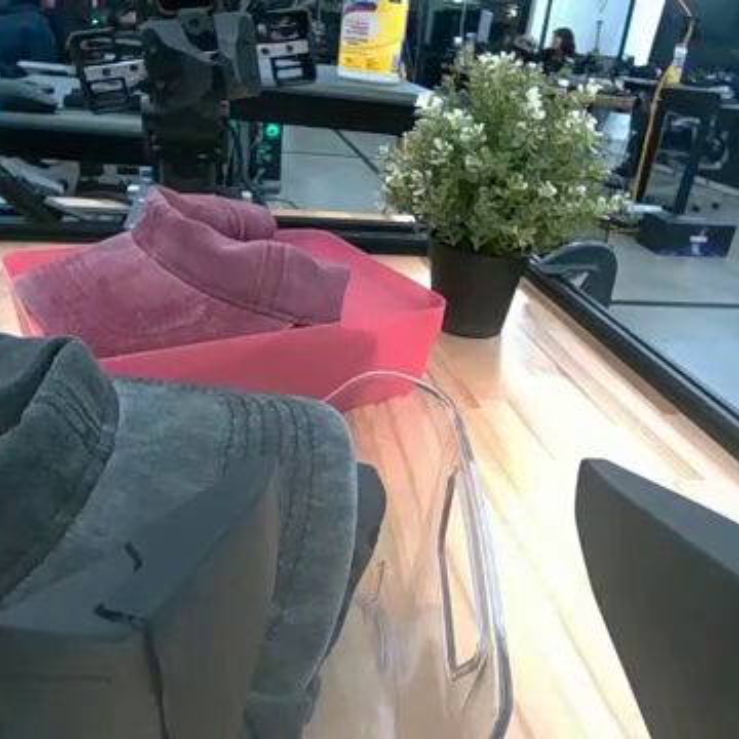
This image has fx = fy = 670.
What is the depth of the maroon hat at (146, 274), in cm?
38.8
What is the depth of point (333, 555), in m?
0.201
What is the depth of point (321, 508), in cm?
20.7
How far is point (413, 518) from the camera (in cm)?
35.7
